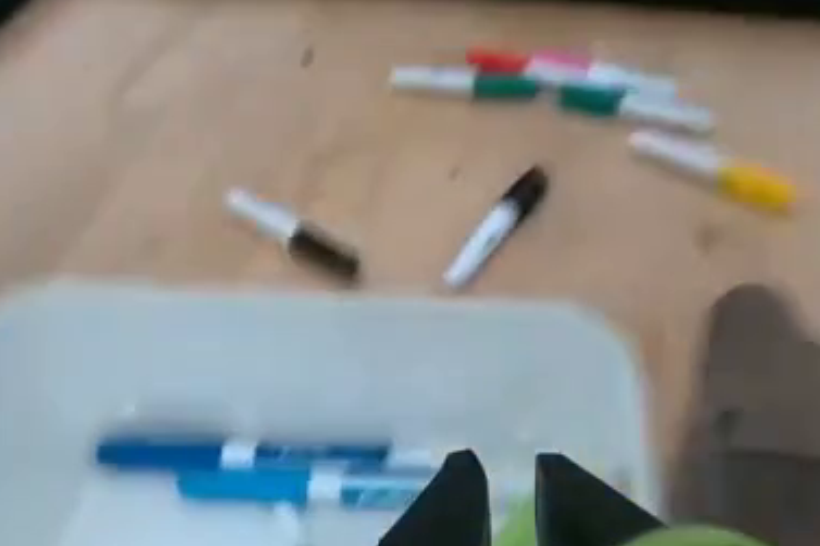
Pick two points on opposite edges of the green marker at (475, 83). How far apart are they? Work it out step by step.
Real size ≈ 8.8 cm
Edges: (393, 73), (537, 91)
Size in the image = √((537 − 393)² + (91 − 73)²) = 145 px
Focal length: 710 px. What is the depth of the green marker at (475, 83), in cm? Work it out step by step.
Distance = focal length × real size ÷ size in the image = 710 × 8.8 ÷ 145 = 43.1 cm
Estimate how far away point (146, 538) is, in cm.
24.2
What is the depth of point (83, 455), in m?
0.252
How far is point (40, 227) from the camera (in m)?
0.352
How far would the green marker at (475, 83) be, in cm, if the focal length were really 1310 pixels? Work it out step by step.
Distance = focal length × real size ÷ size in the image = 1310 × 8.8 ÷ 145 = 79.5 cm
